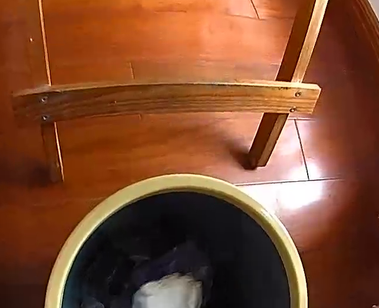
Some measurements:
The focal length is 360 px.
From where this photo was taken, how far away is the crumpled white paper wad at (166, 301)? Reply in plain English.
It's roughly 403 millimeters from the lens.

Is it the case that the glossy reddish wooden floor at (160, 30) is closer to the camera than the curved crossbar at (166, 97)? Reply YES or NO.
NO.

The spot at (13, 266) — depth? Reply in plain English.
Close to 463 millimeters.

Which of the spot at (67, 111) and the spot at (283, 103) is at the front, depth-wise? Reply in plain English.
The spot at (67, 111) is in front.

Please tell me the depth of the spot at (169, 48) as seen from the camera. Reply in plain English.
Somewhere near 668 millimeters.

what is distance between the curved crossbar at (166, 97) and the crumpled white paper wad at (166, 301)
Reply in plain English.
The distance is about 245 millimeters.

